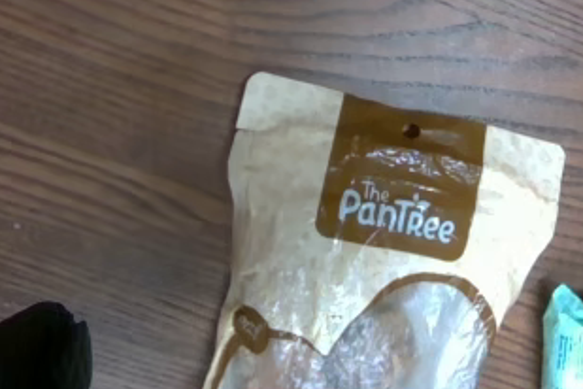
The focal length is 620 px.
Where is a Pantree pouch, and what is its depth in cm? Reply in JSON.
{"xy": [397, 201], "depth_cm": 27.0}
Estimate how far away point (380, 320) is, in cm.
26.9
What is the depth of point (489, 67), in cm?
30.1
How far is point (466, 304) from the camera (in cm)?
28.4
